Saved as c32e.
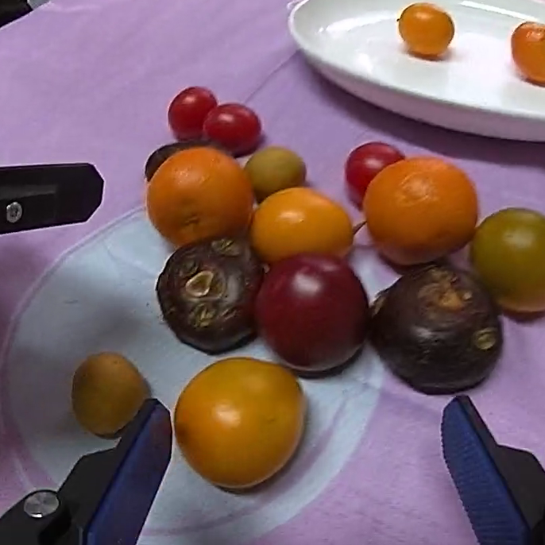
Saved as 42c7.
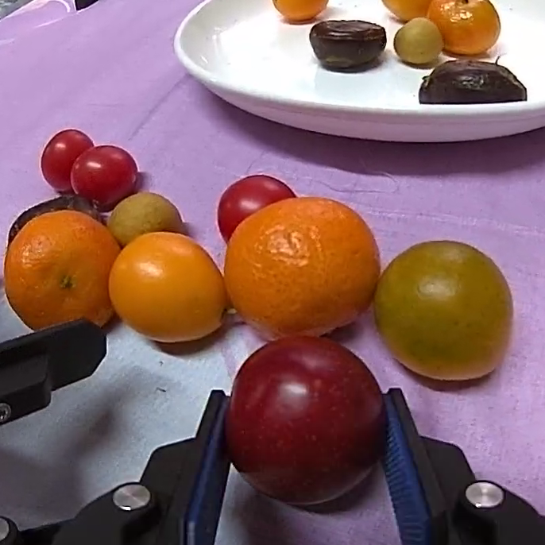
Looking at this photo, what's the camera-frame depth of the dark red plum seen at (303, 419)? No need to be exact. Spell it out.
Ten centimetres.
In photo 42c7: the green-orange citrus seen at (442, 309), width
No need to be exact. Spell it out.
Four centimetres.
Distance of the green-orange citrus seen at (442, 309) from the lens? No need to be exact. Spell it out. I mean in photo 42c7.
Twelve centimetres.
